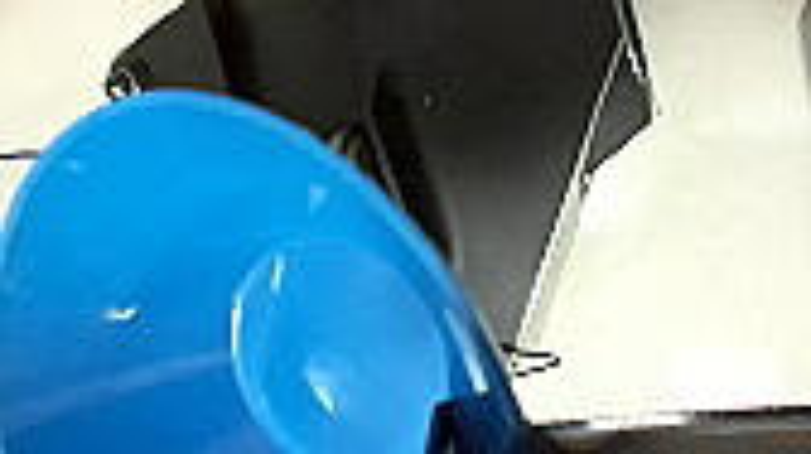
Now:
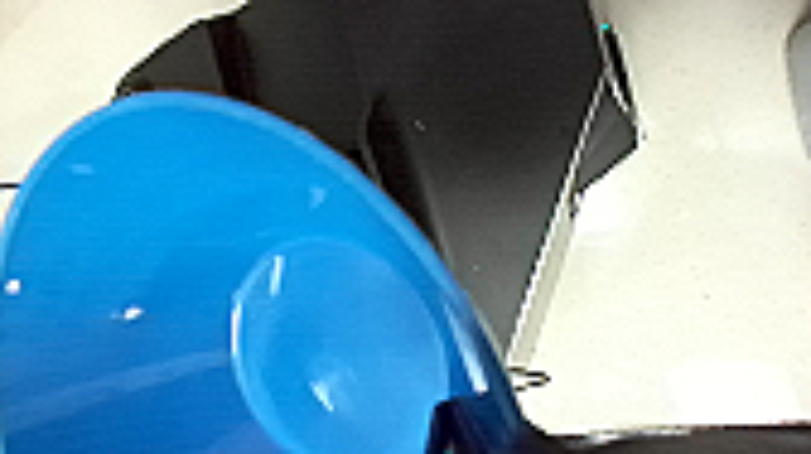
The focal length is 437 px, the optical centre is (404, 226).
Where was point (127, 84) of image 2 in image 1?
[123, 64]
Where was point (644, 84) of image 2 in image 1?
[655, 59]
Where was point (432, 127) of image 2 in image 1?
[438, 101]
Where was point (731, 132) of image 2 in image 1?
[742, 110]
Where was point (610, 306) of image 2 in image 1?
[617, 290]
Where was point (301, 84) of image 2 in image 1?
[302, 60]
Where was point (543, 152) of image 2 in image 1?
[556, 124]
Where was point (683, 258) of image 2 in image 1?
[691, 240]
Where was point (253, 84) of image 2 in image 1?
[252, 61]
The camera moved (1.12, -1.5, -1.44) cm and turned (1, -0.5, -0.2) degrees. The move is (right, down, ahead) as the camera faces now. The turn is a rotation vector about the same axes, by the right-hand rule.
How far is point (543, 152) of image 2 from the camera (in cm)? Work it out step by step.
Same point in image 1: (556, 124)
Lens distortion: small
Without the rotation = (556, 124) rotated by (-1, 0.5, 0.2) degrees = (560, 132)
Disparity in y = 132 - 152 = -20 px
Pixels from centre = 132 - 226 = -94 px
Depth = (focal length * move down - pixels from centre * move ahead) / disparity = (437 * (-1.5) - (-94) * (-1.44)) / (-20) = (-655.5 - 135.36) / (-20) = -790.86 / (-20) = 39.5 cm
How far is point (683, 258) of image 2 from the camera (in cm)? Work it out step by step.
Same point in image 1: (691, 240)
Lens distortion: small
Without the rotation = (691, 240) rotated by (-1, 0.5, 0.2) degrees = (697, 249)
Disparity in x = 697 - 683 = 14 px
Pixels from centre = 697 - 404 = 293 px
Depth = (focal length * move right - pixels from centre * move ahead) / disparity = (437 * 1.12 - 293 * (-1.44)) / 14 = (489.44 - (-421.92)) / 14 = 911.36 / 14 = 65.1 cm
